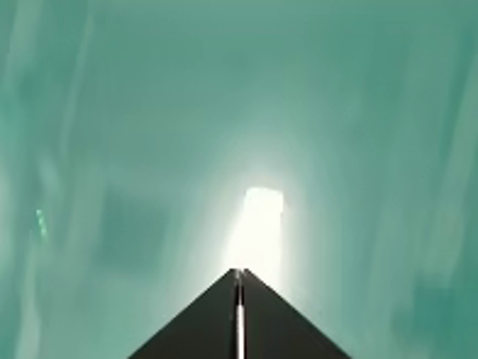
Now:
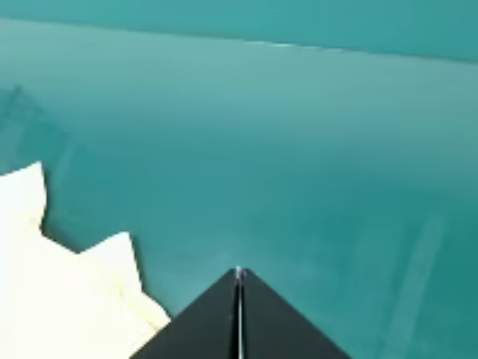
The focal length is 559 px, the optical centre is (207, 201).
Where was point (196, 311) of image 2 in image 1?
on the gripper
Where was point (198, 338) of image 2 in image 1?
on the gripper
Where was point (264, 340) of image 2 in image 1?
on the gripper
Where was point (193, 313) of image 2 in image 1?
on the gripper
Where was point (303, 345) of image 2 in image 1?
on the gripper
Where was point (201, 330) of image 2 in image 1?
on the gripper
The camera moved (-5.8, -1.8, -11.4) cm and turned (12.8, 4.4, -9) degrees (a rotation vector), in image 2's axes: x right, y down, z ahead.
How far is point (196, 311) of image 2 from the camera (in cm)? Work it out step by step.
Match in image 1: it moves with the camera, so can't triangulate
Estimated depth: about 13.4 cm
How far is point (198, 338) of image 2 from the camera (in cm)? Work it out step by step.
Match in image 1: it moves with the camera, so can't triangulate
Estimated depth: about 11.8 cm
